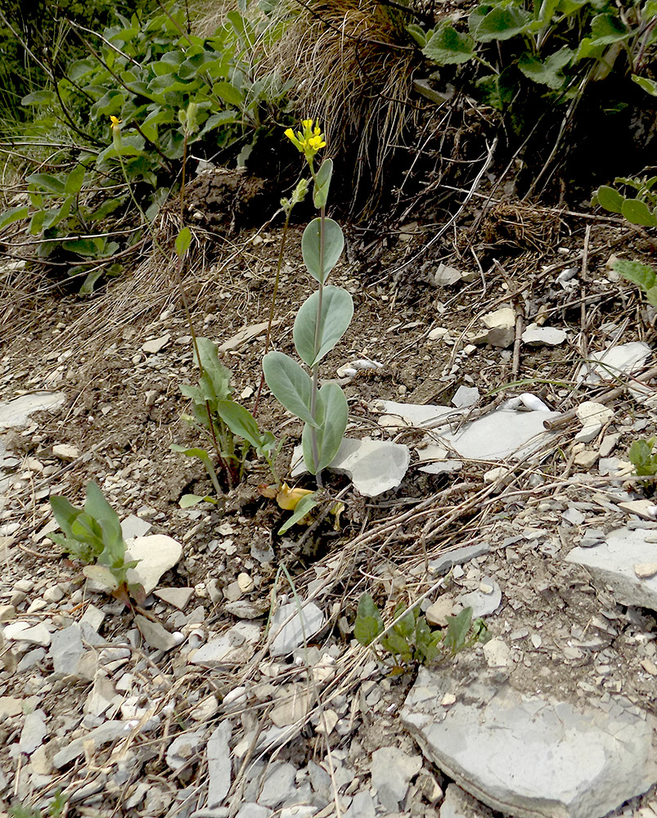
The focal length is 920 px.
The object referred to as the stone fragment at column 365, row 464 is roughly 3.1 inches long.
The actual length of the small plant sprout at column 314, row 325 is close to 9.3 inches.
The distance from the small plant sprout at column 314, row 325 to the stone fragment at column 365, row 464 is 4.0 inches.
